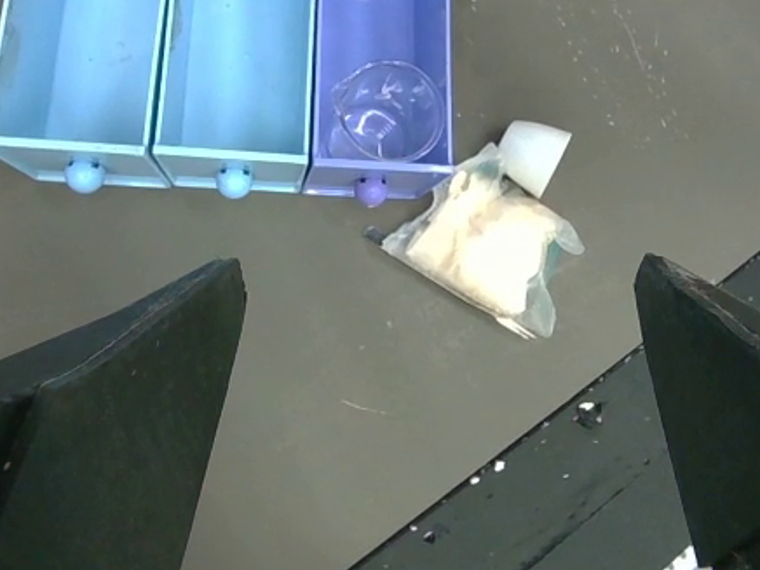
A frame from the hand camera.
The straight-line distance between the gripper tips and the blue three-compartment plastic tray at (129, 157) is 23.3cm.
